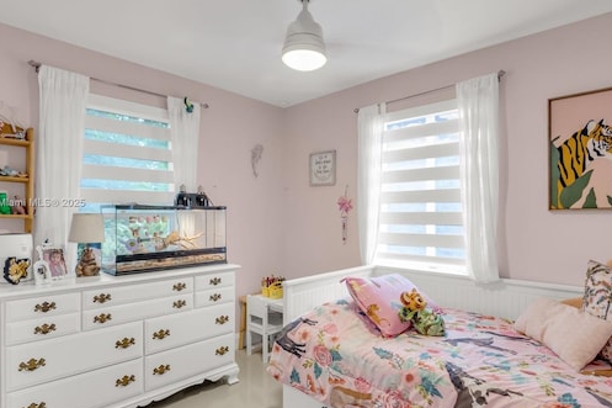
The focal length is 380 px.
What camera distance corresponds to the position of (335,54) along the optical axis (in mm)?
2920

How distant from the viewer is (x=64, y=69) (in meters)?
2.76

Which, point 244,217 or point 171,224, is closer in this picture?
point 171,224

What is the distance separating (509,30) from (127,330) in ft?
10.5

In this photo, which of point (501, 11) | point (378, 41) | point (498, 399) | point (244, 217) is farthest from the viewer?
point (244, 217)

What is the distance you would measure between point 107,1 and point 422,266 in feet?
9.43

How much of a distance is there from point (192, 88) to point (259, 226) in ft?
4.90

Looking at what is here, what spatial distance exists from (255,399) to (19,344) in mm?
1508

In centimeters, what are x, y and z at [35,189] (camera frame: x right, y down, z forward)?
(-180, -10, 262)

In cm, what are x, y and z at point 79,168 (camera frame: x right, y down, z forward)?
(-160, -25, 276)

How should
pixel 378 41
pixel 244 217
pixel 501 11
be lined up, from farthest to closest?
pixel 244 217 > pixel 378 41 > pixel 501 11

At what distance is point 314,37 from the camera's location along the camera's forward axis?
2090 mm

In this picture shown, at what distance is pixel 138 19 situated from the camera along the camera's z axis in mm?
2442

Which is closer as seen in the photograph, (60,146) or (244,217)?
(60,146)

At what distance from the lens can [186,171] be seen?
131 inches

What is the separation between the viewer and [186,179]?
3329 mm

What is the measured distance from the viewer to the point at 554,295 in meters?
2.41

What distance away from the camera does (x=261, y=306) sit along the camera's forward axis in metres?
3.52

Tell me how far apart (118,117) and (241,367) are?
2.31 metres

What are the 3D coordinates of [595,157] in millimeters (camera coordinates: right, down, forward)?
(1786, -289, 2274)

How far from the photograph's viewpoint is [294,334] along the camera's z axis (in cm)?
244

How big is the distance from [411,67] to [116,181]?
2545mm

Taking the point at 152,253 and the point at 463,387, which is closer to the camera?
the point at 463,387
